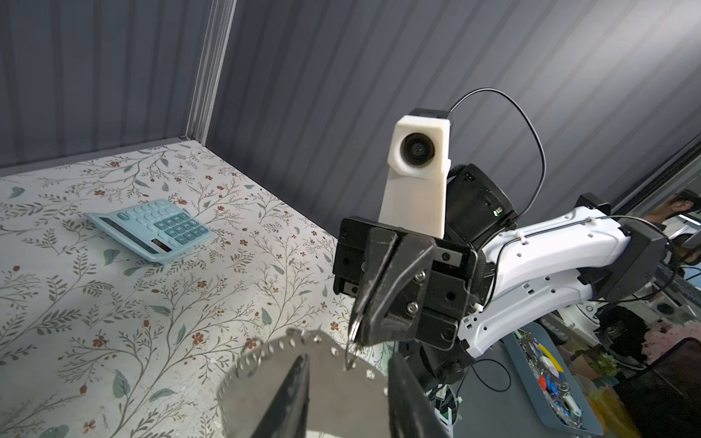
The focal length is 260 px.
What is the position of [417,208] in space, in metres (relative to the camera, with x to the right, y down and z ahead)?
(0.050, -0.007, 0.192)

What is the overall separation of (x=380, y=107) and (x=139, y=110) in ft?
1.826

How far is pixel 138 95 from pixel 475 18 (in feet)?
2.389

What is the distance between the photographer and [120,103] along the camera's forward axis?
539 millimetres

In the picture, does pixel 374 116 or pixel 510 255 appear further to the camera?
pixel 374 116

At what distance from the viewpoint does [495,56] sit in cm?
53.6

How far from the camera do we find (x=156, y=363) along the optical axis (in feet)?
1.068

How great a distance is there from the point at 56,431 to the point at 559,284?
607 mm

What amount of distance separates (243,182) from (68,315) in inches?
17.41

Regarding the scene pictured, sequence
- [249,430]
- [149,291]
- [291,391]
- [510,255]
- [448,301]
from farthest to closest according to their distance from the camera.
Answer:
[149,291] → [510,255] → [448,301] → [249,430] → [291,391]

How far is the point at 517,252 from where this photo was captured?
0.327 m

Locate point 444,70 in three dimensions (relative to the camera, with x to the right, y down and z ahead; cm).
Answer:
(20.4, -30.1, 56.7)

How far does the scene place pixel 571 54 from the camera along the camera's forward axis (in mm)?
507

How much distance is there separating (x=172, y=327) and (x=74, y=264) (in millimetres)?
160

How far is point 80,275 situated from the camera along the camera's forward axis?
13.88 inches

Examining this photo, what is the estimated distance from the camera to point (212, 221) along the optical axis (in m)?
0.544

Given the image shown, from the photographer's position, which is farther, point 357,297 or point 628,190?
point 628,190

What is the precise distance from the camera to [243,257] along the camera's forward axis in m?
0.519

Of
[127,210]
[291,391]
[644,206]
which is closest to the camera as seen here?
[291,391]

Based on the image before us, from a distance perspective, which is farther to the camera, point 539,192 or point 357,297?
point 539,192

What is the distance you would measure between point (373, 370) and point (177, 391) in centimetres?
34.1

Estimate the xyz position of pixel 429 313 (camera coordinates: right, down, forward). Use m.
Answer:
(0.056, 0.063, 0.185)

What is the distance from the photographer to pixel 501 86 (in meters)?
0.552
